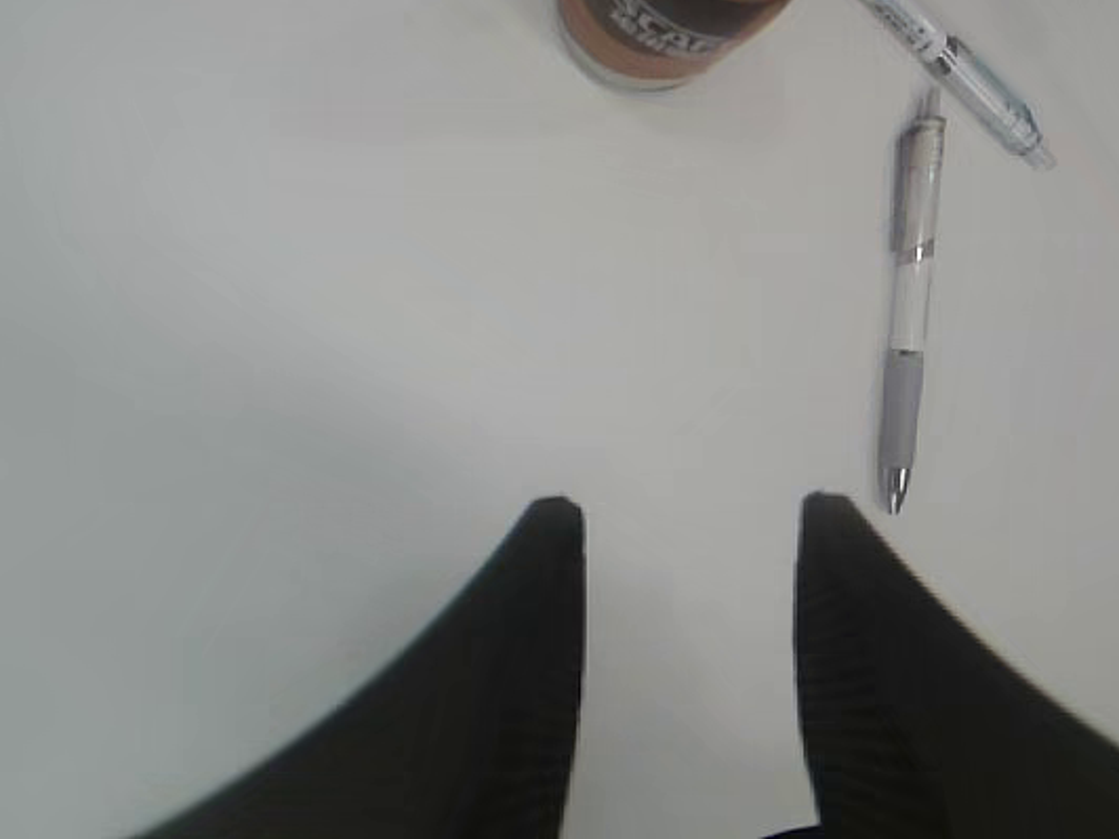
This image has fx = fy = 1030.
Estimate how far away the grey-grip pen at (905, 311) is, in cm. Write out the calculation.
Real span ≈ 14.9 cm
Edges: (888, 509), (925, 94)
Apparent span = √((925 − 888)² + (509 − 94)²) = 417 px
Depth = focal length × real span ÷ apparent span = 1030 × 14.9 ÷ 417 = 36.8 cm
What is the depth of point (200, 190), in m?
0.294
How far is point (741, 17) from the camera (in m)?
0.265
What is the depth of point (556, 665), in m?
0.097
